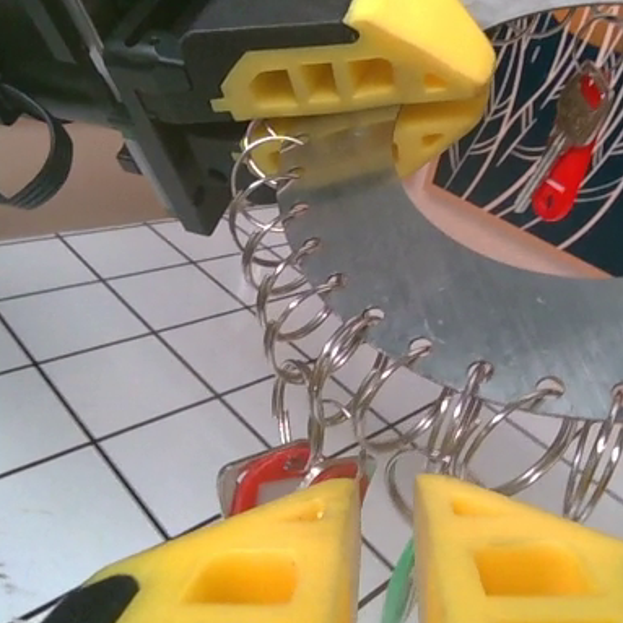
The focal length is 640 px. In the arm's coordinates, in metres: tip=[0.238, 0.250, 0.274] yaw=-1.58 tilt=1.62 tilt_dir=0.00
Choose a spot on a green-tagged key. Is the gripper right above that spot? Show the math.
Green-tagged key: at (396, 617)
Going straight down, the gripper lands: below the image
Gap right in the image ≈ 0.063 m
Gap up in the image ≈ 0.182 m
Image right, in the arm's axes = (cos(yaw), sin(yaw)) = (cos(-1.58), sin(-1.58)) = (-0.009, -1.000)
Image up, in the arm's axes = (-sin(yaw), cos(yaw)) = (1.000, -0.009)
Move = gap right × image right + gap up × image up = 0.063 × (-0.009, -1.000) + 0.182 × (1.000, -0.009) = (0.181, -0.065) m
New position = tip + move = (0.238, 0.250) + (0.181, -0.065) = (0.419, 0.185) m
Distance to move = √(0.181² + (-0.065)²) = 0.192 m
Lined up (within 0.02 m)? 0.192 ≥ 0.02, so no
